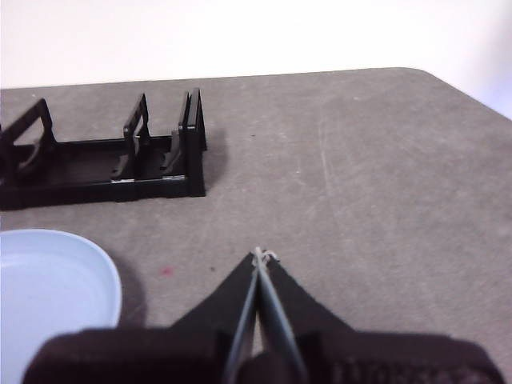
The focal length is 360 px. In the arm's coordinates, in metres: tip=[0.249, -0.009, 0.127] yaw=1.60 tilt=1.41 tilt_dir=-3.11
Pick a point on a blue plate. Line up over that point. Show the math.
Blue plate: pixel (48, 280)
Spot straight below the gripper: below the picture
Error right in the picture ≈ -0.168 m
Error up in the picture ≈ 0.105 m
Picture right, in the arm's axes = (cos(yaw), sin(yaw)) = (cos(1.60), sin(1.60)) = (-0.029, 1.000)
Picture up, in the arm's axes = (-sin(yaw), cos(yaw)) = (-1.000, -0.029)
Move = error right × picture right + error up × picture up = -0.168 × (-0.029, 1.000) + 0.105 × (-1.000, -0.029) = (-0.100, -0.171) m
Goal = tip + move = (0.249, -0.009) + (-0.100, -0.171) = (0.149, -0.180) m
Distance to move = √((-0.100)² + (-0.171)²) = 0.198 m
Lined up to begin with (within 0.02 m)? 0.198 ≥ 0.02, so no
